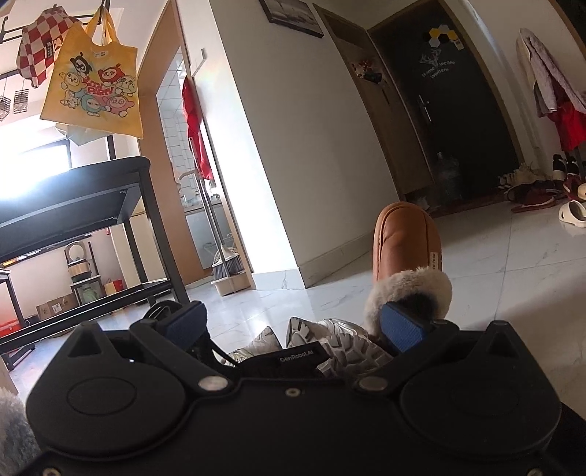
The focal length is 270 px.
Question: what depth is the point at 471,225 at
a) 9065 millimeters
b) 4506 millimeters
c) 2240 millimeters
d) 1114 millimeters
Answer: d)

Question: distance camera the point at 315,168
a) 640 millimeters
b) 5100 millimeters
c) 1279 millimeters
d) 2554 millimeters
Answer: c)

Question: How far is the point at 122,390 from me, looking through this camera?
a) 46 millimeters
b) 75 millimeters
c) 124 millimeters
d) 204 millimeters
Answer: a)

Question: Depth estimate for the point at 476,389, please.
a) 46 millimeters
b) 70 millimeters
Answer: a)

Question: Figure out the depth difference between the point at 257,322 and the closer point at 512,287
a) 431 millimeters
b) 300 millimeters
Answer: a)

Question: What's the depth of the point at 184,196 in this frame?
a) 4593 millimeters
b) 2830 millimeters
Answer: b)

